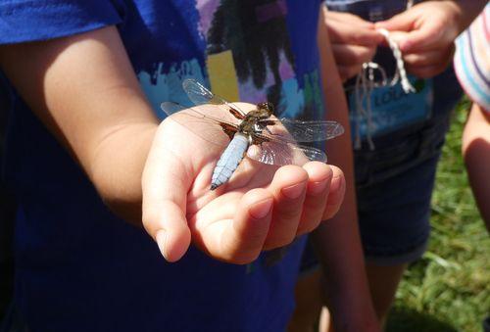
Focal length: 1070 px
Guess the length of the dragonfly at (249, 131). 72 mm
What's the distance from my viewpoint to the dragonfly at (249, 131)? 456 mm
